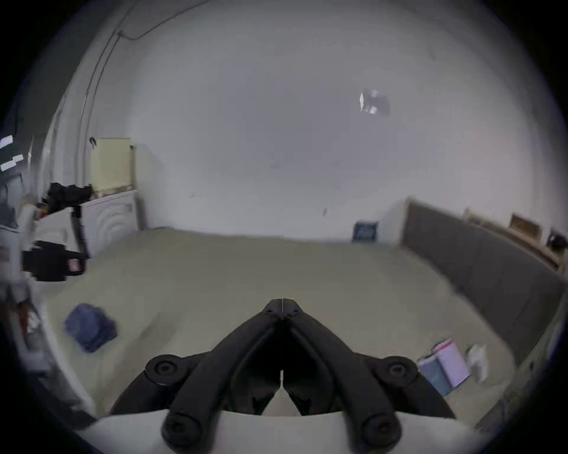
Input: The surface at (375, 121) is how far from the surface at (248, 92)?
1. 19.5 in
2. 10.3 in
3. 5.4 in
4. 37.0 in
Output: 1
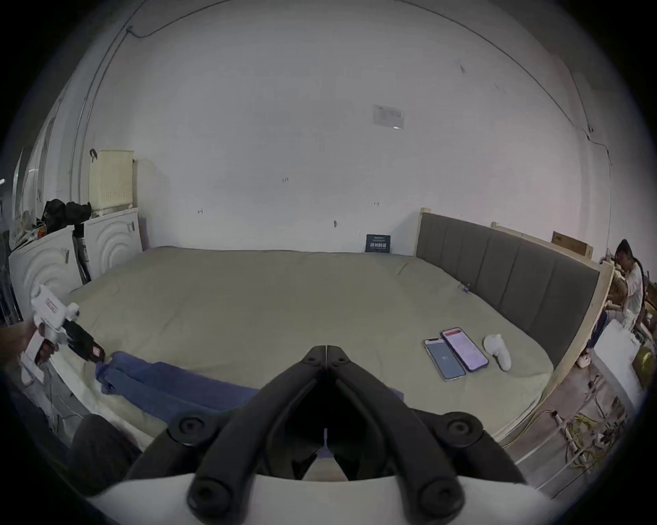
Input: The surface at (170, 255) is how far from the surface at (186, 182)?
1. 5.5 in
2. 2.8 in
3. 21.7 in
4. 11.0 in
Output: 3
